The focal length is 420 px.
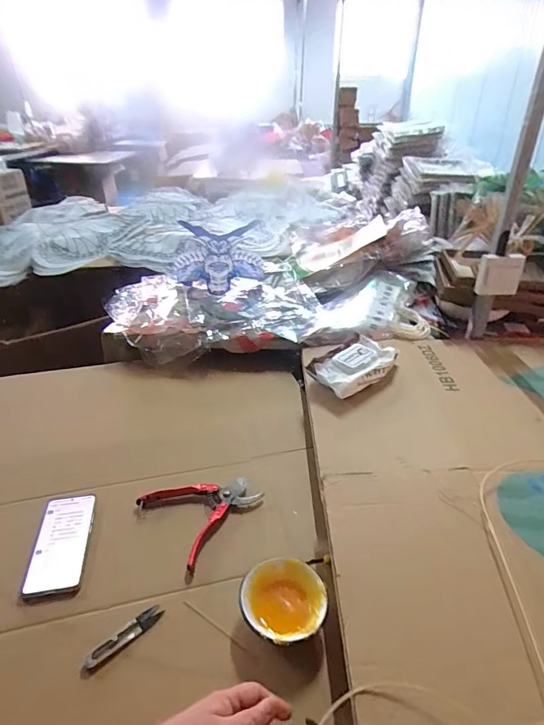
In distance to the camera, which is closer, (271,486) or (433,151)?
(271,486)

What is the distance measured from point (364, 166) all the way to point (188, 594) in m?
2.440

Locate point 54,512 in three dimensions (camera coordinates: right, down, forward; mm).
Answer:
(-348, 241, 681)

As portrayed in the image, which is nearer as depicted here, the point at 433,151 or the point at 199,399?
the point at 199,399

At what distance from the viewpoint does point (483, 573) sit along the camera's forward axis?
21.39 inches

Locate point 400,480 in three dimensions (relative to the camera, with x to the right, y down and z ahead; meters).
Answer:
(0.200, 0.184, 0.661)

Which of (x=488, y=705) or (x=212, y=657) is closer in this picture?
(x=488, y=705)

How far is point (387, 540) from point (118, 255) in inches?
54.97

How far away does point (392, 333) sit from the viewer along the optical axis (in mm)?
1085

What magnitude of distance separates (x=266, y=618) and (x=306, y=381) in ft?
1.601

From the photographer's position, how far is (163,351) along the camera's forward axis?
1.086 m

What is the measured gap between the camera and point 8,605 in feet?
1.860

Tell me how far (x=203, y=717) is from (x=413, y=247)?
1315 mm

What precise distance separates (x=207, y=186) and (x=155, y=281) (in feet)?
4.655

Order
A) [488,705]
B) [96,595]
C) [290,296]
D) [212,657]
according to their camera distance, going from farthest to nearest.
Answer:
[290,296] → [96,595] → [212,657] → [488,705]

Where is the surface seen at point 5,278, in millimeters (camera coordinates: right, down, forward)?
(-1022, -322, 1630)

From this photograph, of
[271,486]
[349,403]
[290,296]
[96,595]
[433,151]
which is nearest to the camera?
[96,595]

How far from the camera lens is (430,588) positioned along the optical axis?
21.50 inches

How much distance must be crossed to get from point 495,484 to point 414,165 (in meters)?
1.465

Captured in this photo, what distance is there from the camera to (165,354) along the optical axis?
1.086 meters

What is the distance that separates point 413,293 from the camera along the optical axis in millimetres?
1212

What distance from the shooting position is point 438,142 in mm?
2003

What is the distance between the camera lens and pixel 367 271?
4.165ft
